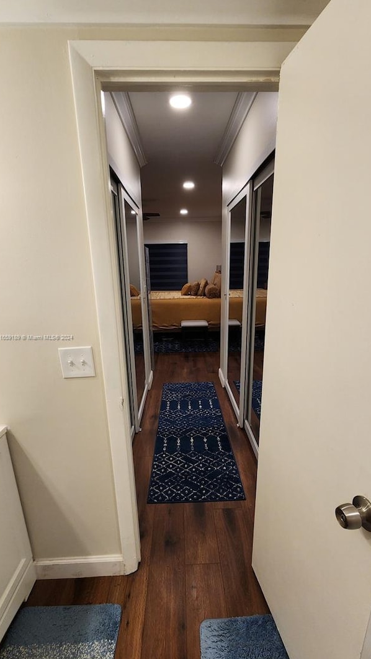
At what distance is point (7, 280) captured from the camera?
1033 millimetres

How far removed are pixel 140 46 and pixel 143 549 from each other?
220 cm

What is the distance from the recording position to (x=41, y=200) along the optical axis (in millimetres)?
985

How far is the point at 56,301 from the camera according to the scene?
106 cm

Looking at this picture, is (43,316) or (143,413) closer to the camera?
(43,316)

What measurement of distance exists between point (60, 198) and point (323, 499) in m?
1.28

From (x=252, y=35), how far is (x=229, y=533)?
225 cm

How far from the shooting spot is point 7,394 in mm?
1127

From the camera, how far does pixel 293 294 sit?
2.83ft

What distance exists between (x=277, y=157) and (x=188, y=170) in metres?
3.09

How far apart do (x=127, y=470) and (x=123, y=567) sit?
22.5 inches

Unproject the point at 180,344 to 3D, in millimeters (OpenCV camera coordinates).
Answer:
(-94, 284, 5023)

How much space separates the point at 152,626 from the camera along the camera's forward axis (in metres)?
1.13

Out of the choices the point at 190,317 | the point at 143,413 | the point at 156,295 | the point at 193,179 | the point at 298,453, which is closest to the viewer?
the point at 298,453

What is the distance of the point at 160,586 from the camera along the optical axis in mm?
1281

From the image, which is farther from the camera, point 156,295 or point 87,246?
point 156,295

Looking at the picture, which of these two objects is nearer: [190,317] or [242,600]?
[242,600]

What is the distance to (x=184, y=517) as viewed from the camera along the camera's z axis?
165cm

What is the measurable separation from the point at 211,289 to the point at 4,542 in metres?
4.81

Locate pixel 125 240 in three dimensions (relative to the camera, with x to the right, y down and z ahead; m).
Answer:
(-0.47, -0.69, 2.16)

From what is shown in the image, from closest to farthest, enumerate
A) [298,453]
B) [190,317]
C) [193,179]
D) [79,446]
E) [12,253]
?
[298,453] < [12,253] < [79,446] < [193,179] < [190,317]

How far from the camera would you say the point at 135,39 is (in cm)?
91

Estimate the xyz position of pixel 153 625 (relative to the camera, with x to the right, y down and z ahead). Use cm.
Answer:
(-14, 128, 113)
